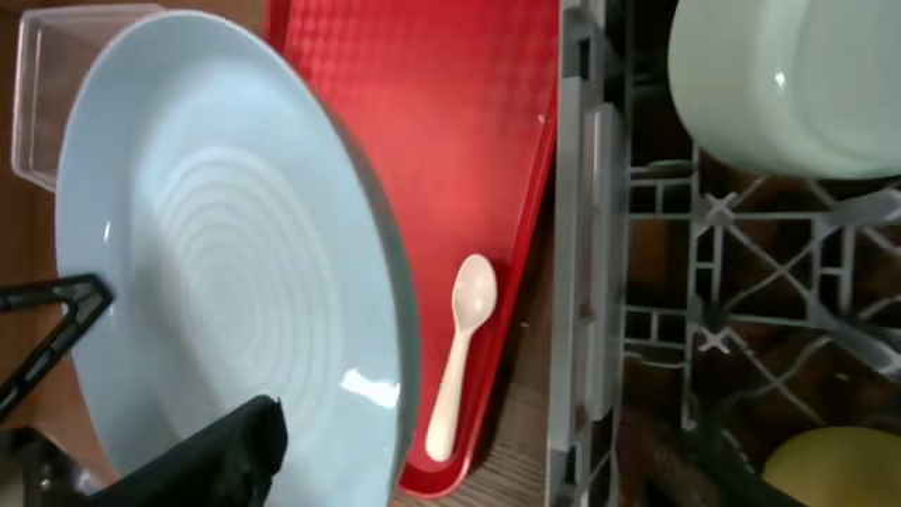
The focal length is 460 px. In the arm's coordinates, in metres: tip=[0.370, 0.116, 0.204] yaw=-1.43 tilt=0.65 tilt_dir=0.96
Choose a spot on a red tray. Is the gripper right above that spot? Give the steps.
Red tray: pixel (430, 71)
Going straight down, the gripper lands at: (576, 335)
Offset right in the image ≈ -0.132 m
Offset up in the image ≈ 0.171 m
Image right, in the arm's axes = (cos(yaw), sin(yaw)) = (cos(-1.43), sin(-1.43)) = (0.140, -0.990)
Image up, in the arm's axes = (-sin(yaw), cos(yaw)) = (0.990, 0.140)
Move = offset right · image right + offset up · image up = -0.132 · (0.140, -0.990) + 0.171 · (0.990, 0.140) = (0.151, 0.155) m
Target = tip + move = (0.370, 0.116) + (0.151, 0.155) = (0.521, 0.271) m
Distance to move = √(0.151² + 0.155²) = 0.216 m
Lined up (within 0.02 m)? 0.216 ≥ 0.02, so no
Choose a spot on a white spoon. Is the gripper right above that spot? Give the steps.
White spoon: pixel (473, 297)
Going straight down, the gripper lands at: (576, 335)
Offset right in the image ≈ -0.092 m
Offset up in the image ≈ 0.003 m
Image right, in the arm's axes = (cos(yaw), sin(yaw)) = (cos(-1.43), sin(-1.43)) = (0.140, -0.990)
Image up, in the arm's axes = (-sin(yaw), cos(yaw)) = (0.990, 0.140)
Move = offset right · image right + offset up · image up = -0.092 · (0.140, -0.990) + 0.003 · (0.990, 0.140) = (-0.010, 0.091) m
Target = tip + move = (0.370, 0.116) + (-0.010, 0.091) = (0.360, 0.207) m
Distance to move = √((-0.010)² + 0.091²) = 0.092 m
Lined up (within 0.02 m)? 0.092 ≥ 0.02, so no
